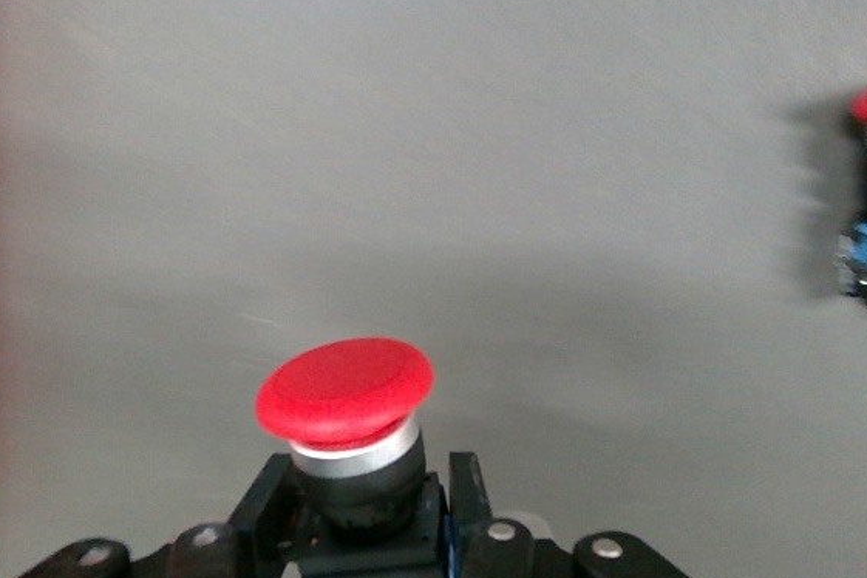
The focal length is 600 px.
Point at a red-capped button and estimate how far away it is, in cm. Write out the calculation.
Position in the image: (342, 393)
Endpoints: (258, 394), (425, 394)
Size in pixels = 425 - 258 = 167 px
True size: about 3.7 cm
Depth = focal length * true size / size in pixels = 600 * 3.7 / 167 = 13.3 cm
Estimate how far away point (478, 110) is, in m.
0.21
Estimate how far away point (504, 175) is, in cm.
22.2
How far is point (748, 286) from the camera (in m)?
0.23
